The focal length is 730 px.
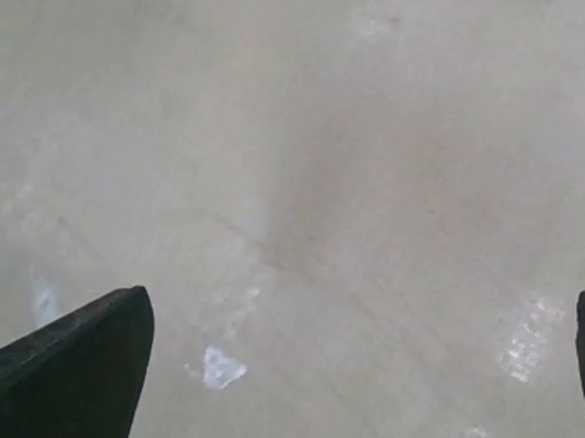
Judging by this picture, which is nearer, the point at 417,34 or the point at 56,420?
the point at 56,420

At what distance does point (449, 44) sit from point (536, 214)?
73mm

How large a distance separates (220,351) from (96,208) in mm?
72

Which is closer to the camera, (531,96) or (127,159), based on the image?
(531,96)

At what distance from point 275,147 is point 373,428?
11.7cm

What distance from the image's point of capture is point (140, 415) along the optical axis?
0.30m

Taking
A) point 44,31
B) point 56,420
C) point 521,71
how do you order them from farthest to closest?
point 44,31 > point 521,71 > point 56,420

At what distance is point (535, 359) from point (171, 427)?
14.6 cm

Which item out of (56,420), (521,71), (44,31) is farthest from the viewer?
(44,31)

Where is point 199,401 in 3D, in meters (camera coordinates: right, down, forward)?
(-0.035, 0.071, 0.296)

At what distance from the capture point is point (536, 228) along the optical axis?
26.9 centimetres

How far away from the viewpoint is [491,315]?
276mm

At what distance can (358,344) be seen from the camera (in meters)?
0.28

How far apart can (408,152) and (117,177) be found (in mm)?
110

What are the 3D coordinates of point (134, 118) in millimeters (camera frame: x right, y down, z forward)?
(-58, -38, 282)

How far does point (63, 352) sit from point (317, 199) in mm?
170

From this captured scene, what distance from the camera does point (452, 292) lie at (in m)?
0.28

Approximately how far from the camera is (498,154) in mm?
266

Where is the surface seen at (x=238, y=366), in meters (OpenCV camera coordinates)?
(-0.020, 0.057, 0.292)

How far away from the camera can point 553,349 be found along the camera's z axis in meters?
0.28

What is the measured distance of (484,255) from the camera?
273mm

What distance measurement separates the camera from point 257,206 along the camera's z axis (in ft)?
0.92

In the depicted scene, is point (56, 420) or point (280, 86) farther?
point (280, 86)
